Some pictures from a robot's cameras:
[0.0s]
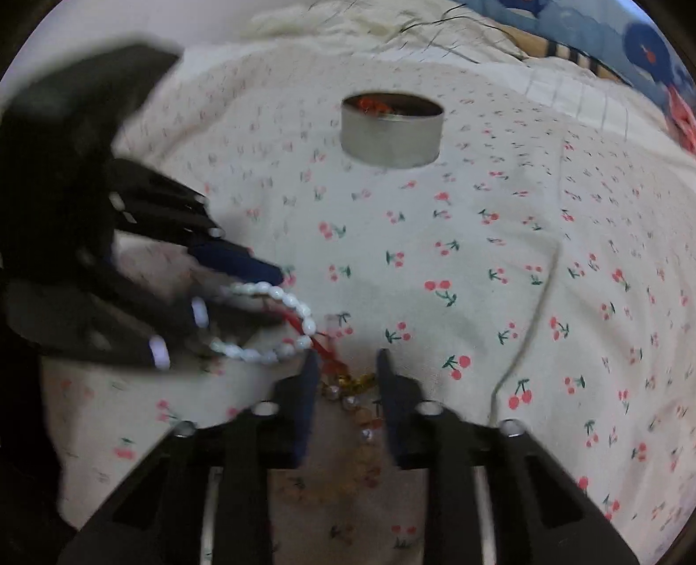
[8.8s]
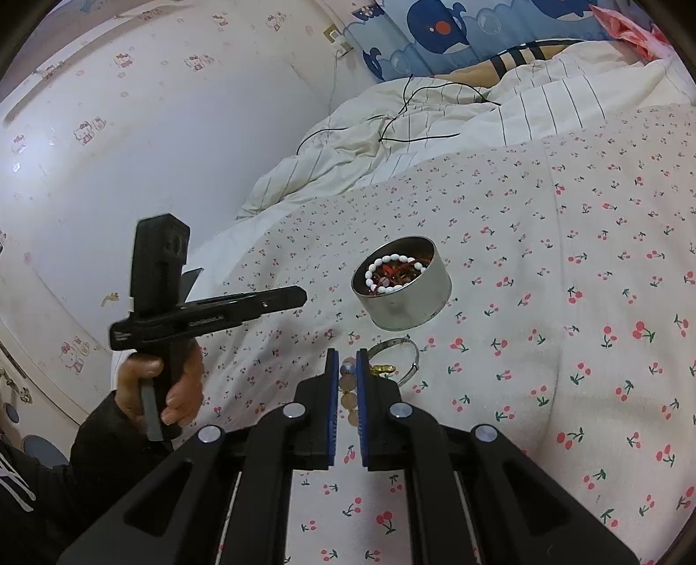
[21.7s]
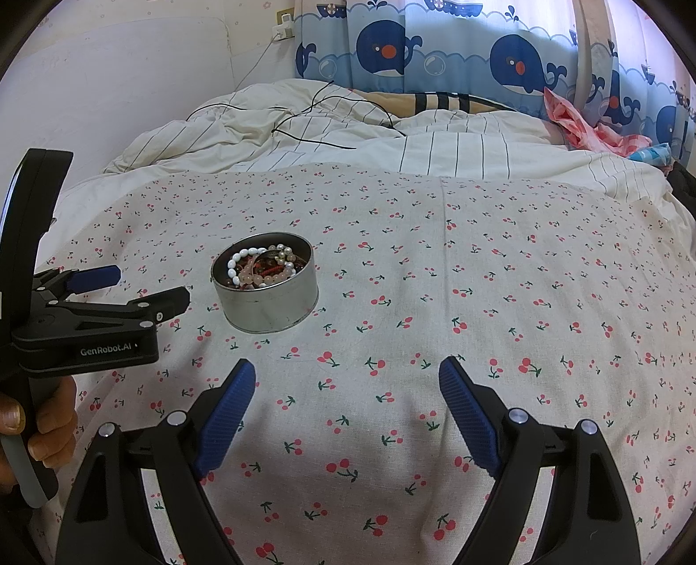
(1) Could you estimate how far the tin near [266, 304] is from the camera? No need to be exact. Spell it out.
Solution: Twenty-one centimetres.
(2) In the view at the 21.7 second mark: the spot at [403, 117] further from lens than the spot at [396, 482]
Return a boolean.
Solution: True
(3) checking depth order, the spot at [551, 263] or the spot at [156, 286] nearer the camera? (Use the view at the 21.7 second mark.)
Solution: The spot at [551, 263].
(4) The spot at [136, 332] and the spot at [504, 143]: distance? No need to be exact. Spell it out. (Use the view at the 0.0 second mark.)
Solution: Thirty-four centimetres.
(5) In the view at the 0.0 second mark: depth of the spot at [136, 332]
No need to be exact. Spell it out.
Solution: Eight centimetres.
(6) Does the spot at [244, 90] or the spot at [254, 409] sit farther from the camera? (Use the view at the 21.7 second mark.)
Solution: The spot at [244, 90].
